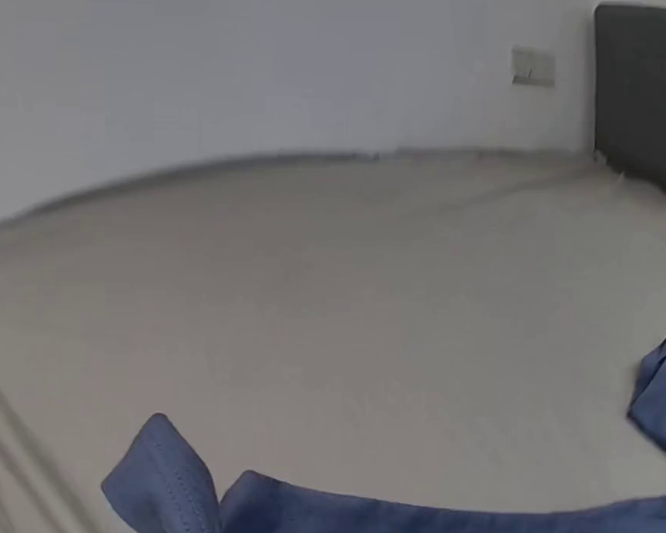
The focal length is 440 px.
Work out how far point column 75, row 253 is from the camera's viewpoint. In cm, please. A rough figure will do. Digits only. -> 64
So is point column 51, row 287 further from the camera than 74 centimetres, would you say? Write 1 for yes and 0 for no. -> 0
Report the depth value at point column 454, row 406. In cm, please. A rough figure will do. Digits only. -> 32
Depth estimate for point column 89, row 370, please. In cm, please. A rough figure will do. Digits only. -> 36
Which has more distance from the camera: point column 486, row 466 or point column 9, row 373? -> point column 9, row 373
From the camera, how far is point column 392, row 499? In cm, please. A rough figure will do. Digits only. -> 24
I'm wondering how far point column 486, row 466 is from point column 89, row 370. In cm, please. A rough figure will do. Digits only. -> 35
